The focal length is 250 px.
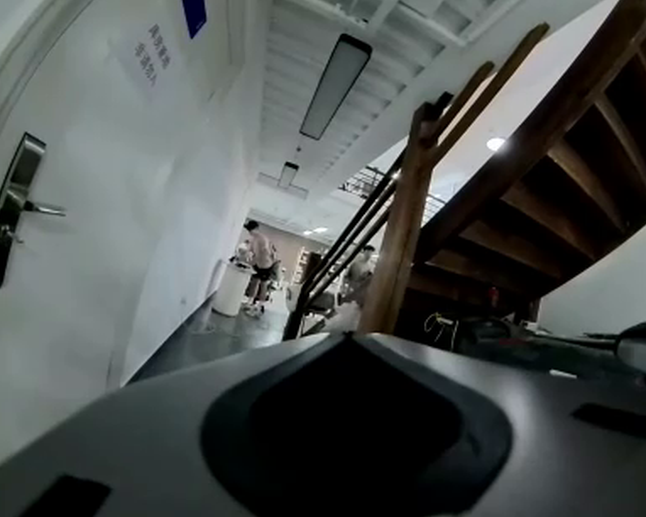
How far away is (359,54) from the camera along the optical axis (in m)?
1.037

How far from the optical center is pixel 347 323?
1.684m

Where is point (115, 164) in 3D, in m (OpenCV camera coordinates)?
(-0.654, -0.261, 0.643)

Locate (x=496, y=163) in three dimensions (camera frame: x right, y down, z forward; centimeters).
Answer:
(74.8, -38.8, 90.0)

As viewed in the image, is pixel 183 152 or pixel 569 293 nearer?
pixel 183 152

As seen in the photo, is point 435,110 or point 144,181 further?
point 435,110

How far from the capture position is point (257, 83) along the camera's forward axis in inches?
69.77

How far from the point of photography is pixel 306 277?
302.2cm

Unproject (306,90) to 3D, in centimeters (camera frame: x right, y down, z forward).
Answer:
(-15.8, -142.5, 187.0)

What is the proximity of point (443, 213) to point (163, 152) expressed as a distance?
4.373ft

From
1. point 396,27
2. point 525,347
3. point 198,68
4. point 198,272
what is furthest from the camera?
point 198,272

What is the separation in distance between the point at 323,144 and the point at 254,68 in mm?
1352

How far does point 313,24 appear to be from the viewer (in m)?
1.173

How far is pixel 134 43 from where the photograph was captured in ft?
1.426

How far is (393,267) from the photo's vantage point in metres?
1.328

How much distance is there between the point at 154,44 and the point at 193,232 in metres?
1.489

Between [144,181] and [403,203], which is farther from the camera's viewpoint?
[403,203]

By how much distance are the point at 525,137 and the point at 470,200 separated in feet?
1.183

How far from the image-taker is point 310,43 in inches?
52.73

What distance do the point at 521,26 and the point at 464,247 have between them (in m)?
1.177

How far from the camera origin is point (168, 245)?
1.409 meters

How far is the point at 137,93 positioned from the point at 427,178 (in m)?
1.407

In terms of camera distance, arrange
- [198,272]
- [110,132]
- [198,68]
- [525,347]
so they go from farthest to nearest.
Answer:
[198,272], [198,68], [525,347], [110,132]
